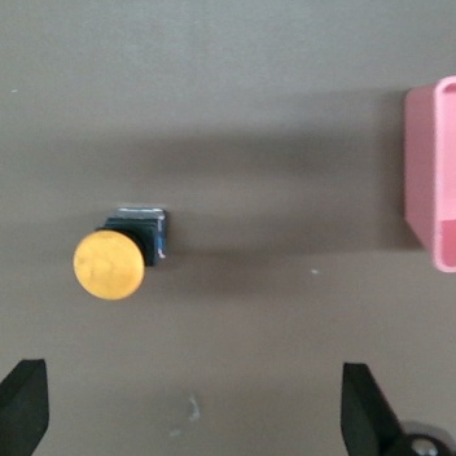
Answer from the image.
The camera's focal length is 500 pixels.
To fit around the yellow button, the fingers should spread 38 mm.
